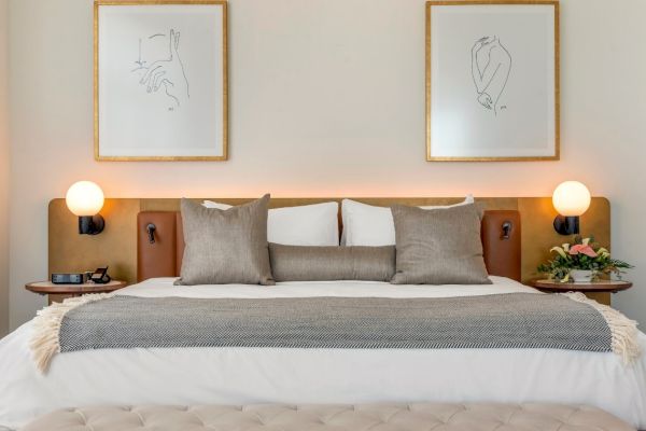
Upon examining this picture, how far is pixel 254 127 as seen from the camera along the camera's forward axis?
170 inches

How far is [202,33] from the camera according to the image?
14.1ft

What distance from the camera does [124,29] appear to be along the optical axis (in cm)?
431

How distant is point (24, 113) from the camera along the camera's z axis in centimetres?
432

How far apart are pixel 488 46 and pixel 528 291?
1.79m

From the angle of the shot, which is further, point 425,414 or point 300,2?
point 300,2

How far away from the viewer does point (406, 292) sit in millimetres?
3092

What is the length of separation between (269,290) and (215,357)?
2.92 ft

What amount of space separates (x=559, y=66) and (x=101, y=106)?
267 centimetres

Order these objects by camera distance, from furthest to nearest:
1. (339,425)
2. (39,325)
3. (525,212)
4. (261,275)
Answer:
(525,212)
(261,275)
(39,325)
(339,425)

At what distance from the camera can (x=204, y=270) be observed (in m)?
3.52

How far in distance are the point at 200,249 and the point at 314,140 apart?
1.11 metres

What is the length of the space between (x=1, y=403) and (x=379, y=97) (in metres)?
2.74

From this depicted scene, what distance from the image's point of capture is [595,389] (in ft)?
7.44

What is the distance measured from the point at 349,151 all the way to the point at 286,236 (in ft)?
2.41

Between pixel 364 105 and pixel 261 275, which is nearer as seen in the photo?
pixel 261 275

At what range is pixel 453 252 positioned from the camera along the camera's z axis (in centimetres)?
355

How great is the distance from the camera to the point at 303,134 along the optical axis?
4328 millimetres

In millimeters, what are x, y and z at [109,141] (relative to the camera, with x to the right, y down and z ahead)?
(-1245, -430, 4316)

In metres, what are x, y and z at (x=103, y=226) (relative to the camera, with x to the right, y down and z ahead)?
(-1.27, 0.07, 4.28)

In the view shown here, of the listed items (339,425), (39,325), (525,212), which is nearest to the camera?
(339,425)

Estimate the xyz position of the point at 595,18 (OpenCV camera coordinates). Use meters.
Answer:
(1.59, -1.14, 4.30)

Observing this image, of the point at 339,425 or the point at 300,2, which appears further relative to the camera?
the point at 300,2
